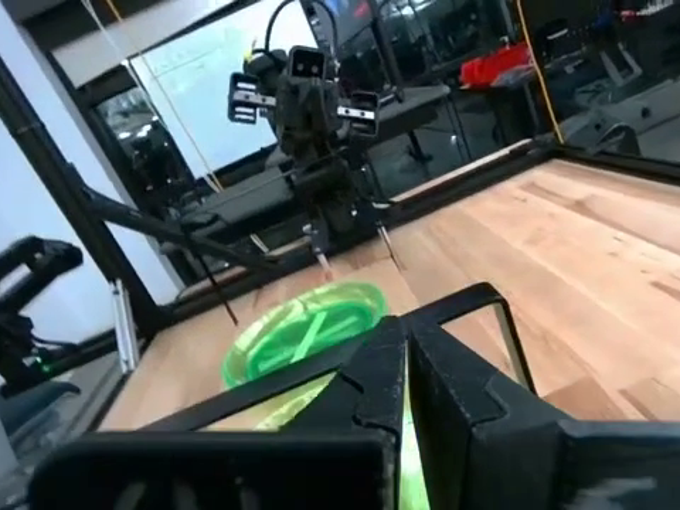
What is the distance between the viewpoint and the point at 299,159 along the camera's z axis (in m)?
0.69

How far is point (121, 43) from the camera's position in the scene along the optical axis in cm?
318.6

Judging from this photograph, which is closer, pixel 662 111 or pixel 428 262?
pixel 428 262

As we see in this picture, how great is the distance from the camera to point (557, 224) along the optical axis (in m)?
0.54

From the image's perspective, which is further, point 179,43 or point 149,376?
point 179,43

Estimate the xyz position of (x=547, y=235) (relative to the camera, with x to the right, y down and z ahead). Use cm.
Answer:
(24.0, -2.2, 52.0)

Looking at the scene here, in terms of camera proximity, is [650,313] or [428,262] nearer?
[650,313]

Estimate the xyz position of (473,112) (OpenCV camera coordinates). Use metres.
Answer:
(1.088, -1.154, 3.680)

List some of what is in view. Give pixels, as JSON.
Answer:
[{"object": "plate", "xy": [309, 329]}]

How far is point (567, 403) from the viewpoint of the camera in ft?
0.99

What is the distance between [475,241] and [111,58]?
11.394 ft

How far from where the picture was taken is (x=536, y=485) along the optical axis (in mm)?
42

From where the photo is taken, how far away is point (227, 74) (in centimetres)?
313.9

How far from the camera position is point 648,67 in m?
3.41

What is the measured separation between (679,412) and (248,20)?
3.38m

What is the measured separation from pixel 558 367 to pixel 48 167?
721 millimetres

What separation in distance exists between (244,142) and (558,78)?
233.6cm

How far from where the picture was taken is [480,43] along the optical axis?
3.31m
